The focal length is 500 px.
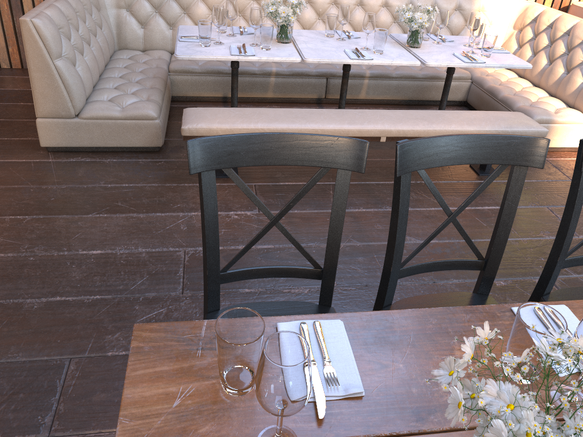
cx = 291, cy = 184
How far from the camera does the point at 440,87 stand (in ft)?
14.7

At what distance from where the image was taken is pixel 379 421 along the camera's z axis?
0.94 meters

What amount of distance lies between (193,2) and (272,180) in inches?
82.1

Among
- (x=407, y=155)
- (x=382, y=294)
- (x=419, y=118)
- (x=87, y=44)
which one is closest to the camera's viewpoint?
(x=407, y=155)

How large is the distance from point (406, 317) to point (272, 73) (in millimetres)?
3295

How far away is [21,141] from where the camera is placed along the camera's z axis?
3391mm

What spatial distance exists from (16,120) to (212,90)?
1472 mm

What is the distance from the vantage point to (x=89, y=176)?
10.0 feet

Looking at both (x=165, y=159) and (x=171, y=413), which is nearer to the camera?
(x=171, y=413)

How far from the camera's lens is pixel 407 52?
353 cm

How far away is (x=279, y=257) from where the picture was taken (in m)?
2.52

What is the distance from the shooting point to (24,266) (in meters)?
2.32

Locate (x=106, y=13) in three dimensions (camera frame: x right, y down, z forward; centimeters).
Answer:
(-156, -144, 424)

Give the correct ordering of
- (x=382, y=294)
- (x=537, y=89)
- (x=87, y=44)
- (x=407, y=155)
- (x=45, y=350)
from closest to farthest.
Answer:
(x=407, y=155) < (x=382, y=294) < (x=45, y=350) < (x=87, y=44) < (x=537, y=89)

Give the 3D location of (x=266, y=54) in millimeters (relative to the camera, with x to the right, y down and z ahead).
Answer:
(-163, -836, 3234)

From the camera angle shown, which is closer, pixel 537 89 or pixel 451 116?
pixel 451 116

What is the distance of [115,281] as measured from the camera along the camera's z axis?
2280 millimetres

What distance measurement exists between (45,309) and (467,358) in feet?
6.15

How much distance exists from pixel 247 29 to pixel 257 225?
5.56ft

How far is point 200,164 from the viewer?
1.30 metres

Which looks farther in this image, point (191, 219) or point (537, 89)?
point (537, 89)

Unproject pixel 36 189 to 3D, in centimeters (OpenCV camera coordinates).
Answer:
(-147, 3, 290)

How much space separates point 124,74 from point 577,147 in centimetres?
350
